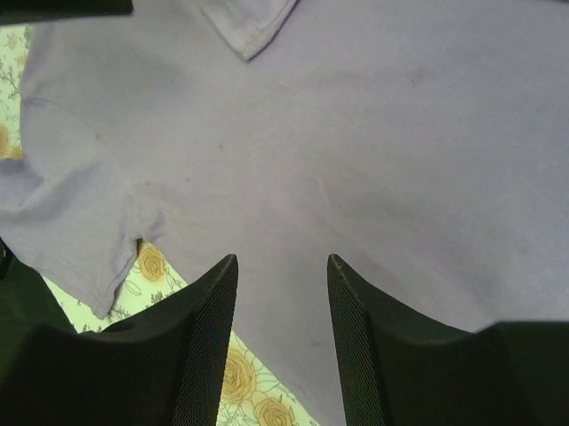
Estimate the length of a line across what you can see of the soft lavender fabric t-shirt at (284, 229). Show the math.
True size: about 23.3 cm
Endpoints: (284, 24), (284, 383)
Size in pixels = 383 - 24 = 359 px
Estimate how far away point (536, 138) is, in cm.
16.6
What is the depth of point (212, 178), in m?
0.249
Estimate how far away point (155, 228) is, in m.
0.273
